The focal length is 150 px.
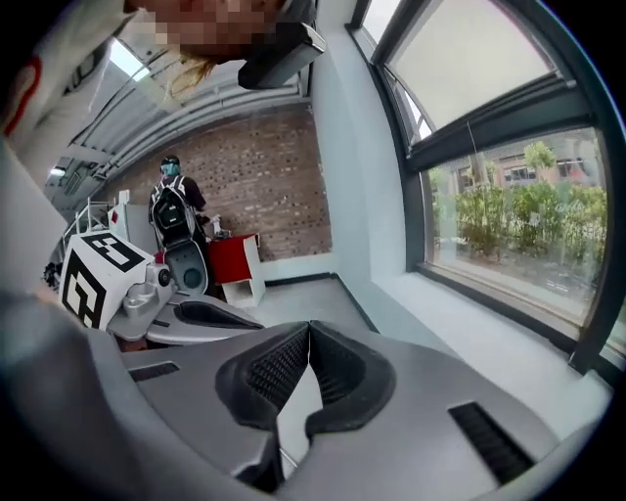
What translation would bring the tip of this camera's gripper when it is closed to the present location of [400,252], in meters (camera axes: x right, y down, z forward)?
(0.524, -0.012, 0.700)

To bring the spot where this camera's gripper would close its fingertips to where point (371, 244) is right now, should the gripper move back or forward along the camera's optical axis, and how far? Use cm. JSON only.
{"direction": "forward", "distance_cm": 67.4}

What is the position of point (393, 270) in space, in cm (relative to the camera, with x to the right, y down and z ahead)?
(48.0, 14.7, 81.9)

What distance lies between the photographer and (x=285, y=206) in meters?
1.776

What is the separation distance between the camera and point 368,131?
680 millimetres

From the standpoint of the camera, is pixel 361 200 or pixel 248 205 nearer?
pixel 361 200

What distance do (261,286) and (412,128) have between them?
1971mm

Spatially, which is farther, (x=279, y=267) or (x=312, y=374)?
(x=279, y=267)

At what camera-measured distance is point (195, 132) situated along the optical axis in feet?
4.769

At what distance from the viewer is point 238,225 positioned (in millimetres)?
1755

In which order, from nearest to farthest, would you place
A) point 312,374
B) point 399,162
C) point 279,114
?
1. point 312,374
2. point 399,162
3. point 279,114

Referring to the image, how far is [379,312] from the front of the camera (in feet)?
2.463

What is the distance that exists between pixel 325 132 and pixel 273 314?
5.960ft

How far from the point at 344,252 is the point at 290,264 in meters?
0.809

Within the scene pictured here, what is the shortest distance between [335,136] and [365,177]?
0.591 m

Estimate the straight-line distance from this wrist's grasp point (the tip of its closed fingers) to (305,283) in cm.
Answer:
180.3

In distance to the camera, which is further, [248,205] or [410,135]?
[248,205]

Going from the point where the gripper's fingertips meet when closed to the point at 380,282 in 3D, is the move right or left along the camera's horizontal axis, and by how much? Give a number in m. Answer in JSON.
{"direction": "right", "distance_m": 0.384}

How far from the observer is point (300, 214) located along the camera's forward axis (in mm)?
1808

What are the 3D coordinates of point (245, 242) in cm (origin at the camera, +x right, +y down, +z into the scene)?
(-63.7, -3.7, 129.6)

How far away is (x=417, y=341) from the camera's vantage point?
42.5cm

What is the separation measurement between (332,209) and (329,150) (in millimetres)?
633

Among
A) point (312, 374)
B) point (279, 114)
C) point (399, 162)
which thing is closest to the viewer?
point (312, 374)

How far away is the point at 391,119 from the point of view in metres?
0.655

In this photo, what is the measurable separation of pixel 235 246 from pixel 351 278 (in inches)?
41.93

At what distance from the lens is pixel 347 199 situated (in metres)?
1.029

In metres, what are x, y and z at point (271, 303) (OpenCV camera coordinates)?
(-0.436, 0.595, 1.434)
